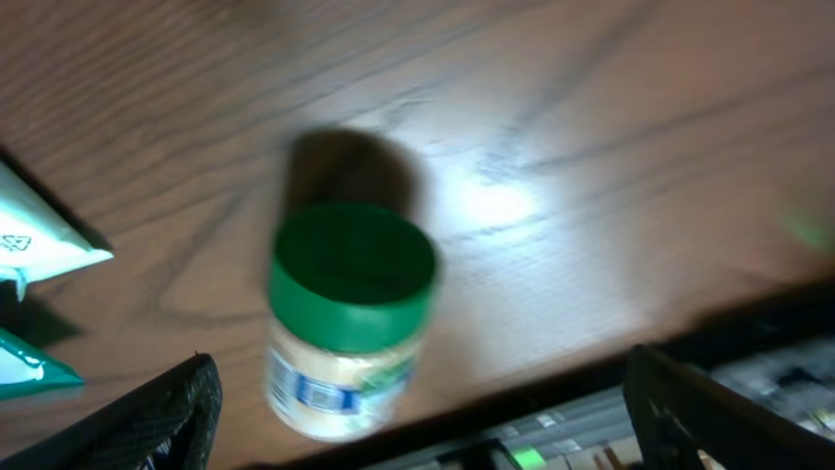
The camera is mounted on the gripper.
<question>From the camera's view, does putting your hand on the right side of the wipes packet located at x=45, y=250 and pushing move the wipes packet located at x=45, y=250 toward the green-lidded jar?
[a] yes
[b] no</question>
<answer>[b] no</answer>
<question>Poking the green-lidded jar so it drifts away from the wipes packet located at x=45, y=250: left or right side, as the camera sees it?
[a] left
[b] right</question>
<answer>[a] left</answer>
